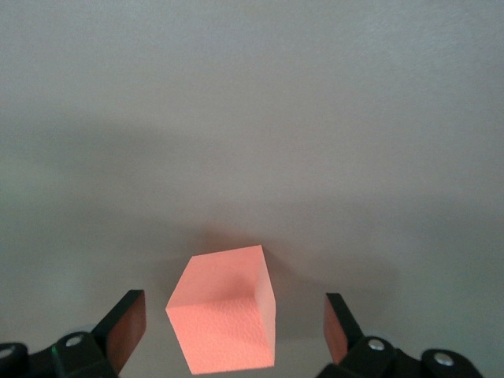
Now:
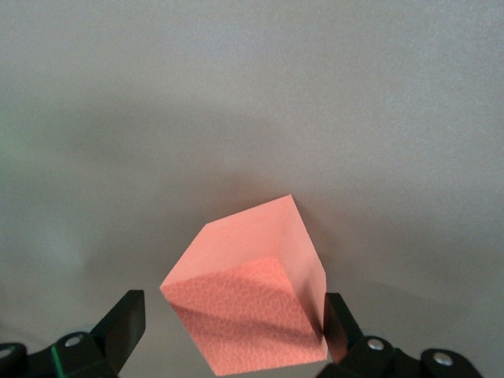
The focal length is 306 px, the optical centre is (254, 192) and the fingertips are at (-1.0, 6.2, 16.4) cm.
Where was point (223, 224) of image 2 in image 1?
[208, 260]
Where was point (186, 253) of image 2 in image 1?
[181, 281]
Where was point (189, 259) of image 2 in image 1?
[185, 287]
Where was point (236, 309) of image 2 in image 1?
[220, 329]
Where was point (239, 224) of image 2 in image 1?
[222, 263]
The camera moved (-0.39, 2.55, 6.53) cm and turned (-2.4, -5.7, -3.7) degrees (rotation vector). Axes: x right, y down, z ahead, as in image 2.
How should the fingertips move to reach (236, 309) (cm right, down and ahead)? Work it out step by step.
In image 1: (220, 329)
Lens distortion: small
Corrected for the turn = (220, 329) rotated by (2.4, 5.7, 3.7) degrees = (243, 312)
Shift in x = 243 - 236 = 7 px, too small to triangulate
Estimated depth: about 13.1 cm
Right of the camera = (x - centre x) * depth / focal length = (236 - 254) * 13.1 / 306 = -0.8 cm
Down from the camera = (y - centre y) * depth / focal length = (309 - 192) * 13.1 / 306 = 5.0 cm
From the fingertips = (right, down, depth) - fingertips = (-0.8, 5.0, 13.1) - (-1.0, 6.2, 16.4) = (0.2, -1.2, -3.3) cm
Between the fingers? maybe
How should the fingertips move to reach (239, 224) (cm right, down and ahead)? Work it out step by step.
In image 1: (222, 263)
Lens distortion: small
Corrected for the turn = (222, 263) rotated by (2.4, 5.7, 3.7) degrees = (249, 248)
Shift in y = 248 - 224 = 24 px
Pixels from centre = 248 - 192 = 56 px
Depth = (focal length * move down - pixels from centre * move ahead) / shift = (306 * 2.55 - 56 * 6.53) / 24 = (780.3 - 365.68) / 24 = 414.62 / 24 = 17.3 cm
Right of the camera = (x - centre x) * depth / focal length = (239 - 254) * 17.3 / 306 = -0.8 cm
Down from the camera = (y - centre y) * depth / focal length = (224 - 192) * 17.3 / 306 = 1.8 cm
From the fingertips = (right, down, depth) - fingertips = (-0.8, 1.8, 17.3) - (-1.0, 6.2, 16.4) = (0.2, -4.4, 0.9) cm
Between the fingers? no
